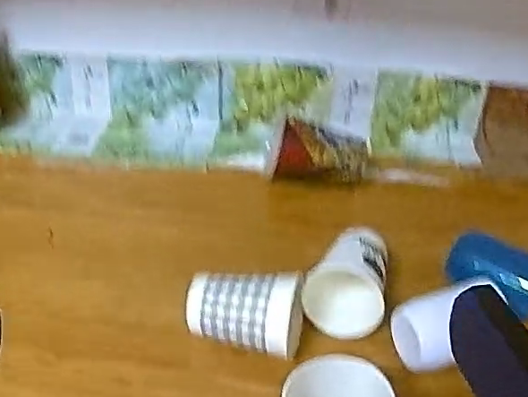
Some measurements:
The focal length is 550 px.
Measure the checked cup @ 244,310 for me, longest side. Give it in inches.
4 in
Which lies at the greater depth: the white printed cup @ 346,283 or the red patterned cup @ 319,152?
The red patterned cup
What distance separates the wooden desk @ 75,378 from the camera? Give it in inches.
16 in
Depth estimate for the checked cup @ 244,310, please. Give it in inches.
16 in
